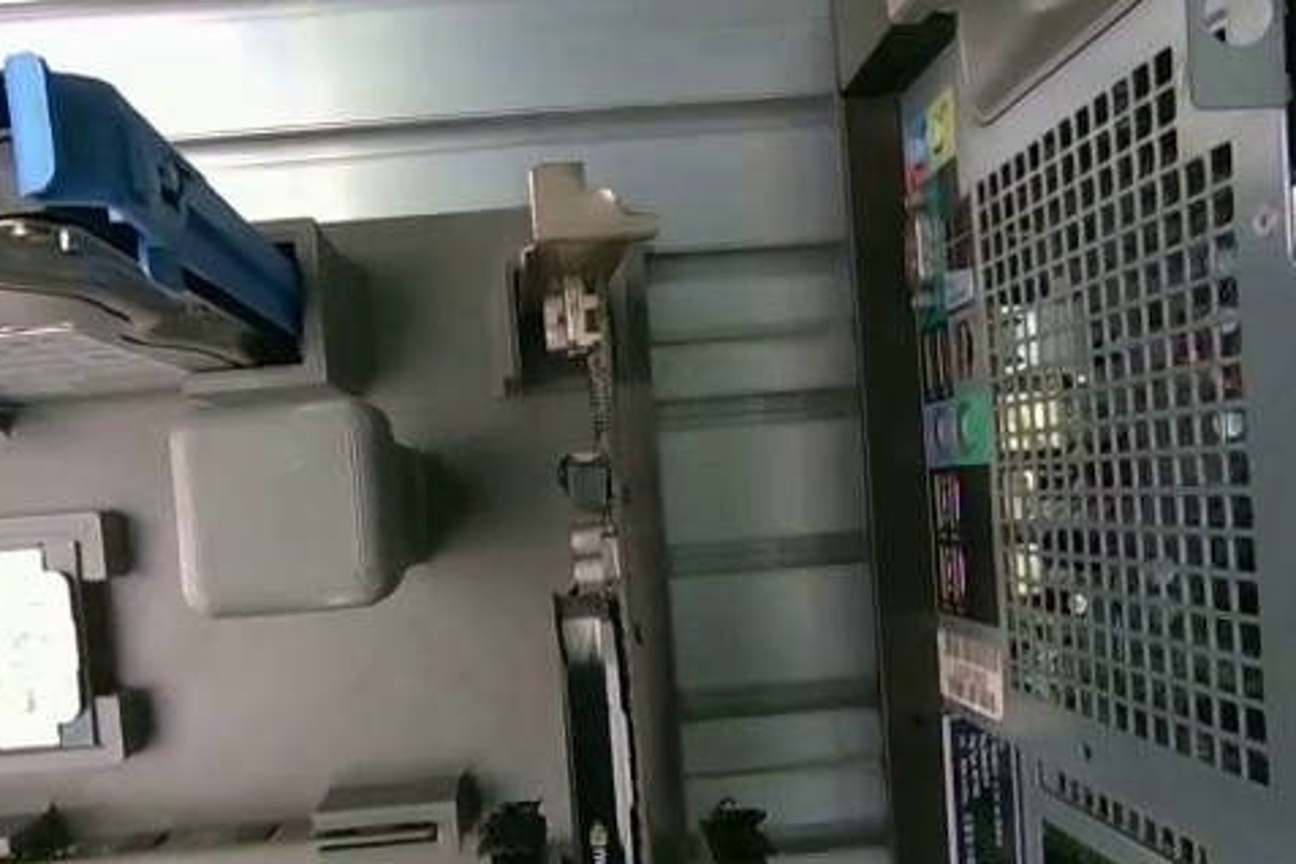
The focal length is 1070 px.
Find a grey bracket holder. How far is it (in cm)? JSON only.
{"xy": [1234, 4], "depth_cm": 13.7}
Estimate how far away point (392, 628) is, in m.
0.286
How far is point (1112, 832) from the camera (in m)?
0.210
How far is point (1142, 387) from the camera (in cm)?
17.8
